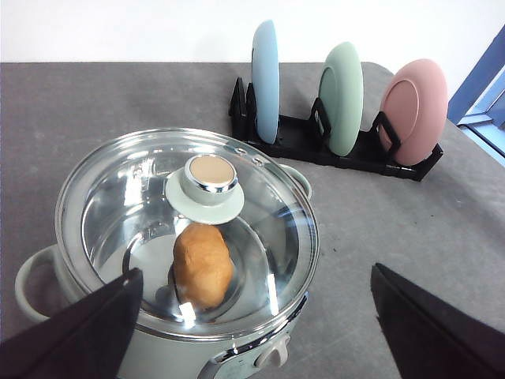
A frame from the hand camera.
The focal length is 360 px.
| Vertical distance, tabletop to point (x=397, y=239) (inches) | 0.0 |
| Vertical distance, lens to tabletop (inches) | 16.1 |
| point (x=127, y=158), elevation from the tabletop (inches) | 5.2 |
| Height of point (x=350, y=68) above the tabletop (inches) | 7.5 |
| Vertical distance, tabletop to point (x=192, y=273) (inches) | 3.9 |
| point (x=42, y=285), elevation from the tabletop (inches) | 0.0 |
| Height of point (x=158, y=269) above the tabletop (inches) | 0.9 |
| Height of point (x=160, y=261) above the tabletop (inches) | 0.9 |
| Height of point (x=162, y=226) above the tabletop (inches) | 1.5 |
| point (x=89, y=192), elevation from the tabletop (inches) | 5.1 |
